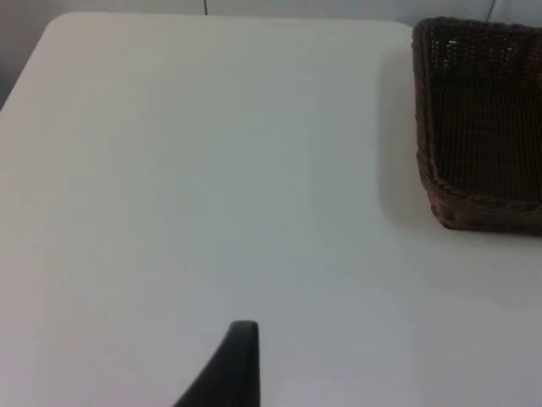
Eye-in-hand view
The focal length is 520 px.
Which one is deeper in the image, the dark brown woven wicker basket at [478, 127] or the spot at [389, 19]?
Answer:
The spot at [389, 19].
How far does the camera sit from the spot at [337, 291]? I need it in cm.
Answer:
About 45.5 centimeters.
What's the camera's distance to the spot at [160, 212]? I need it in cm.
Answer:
About 50.7 centimeters.
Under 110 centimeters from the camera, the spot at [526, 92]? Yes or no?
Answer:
Yes.
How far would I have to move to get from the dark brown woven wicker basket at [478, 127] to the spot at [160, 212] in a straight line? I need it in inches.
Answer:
About 14.2 inches.
